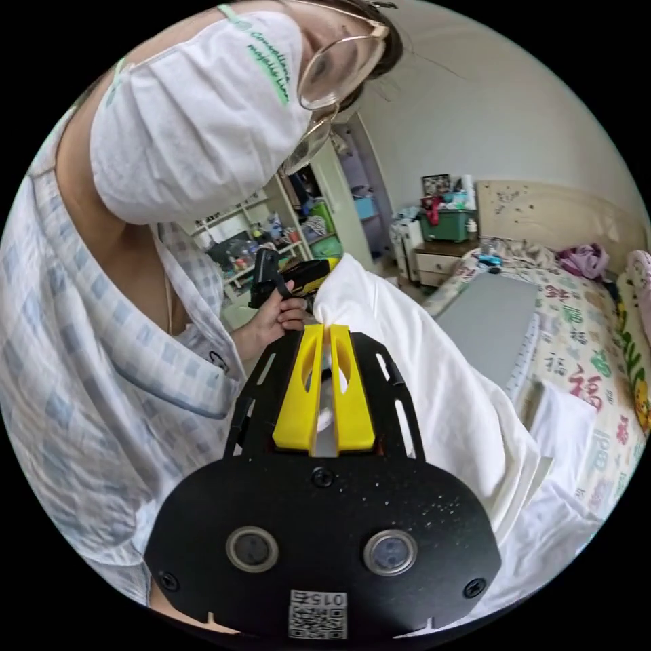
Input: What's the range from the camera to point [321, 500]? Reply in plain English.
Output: 4 cm from the camera.
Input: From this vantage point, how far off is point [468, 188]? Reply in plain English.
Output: 114 cm, roughly.
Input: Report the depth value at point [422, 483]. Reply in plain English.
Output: Roughly 4 cm.
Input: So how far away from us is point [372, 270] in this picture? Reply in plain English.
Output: 249 cm from the camera.
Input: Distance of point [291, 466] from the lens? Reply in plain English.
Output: Looks like 5 cm.
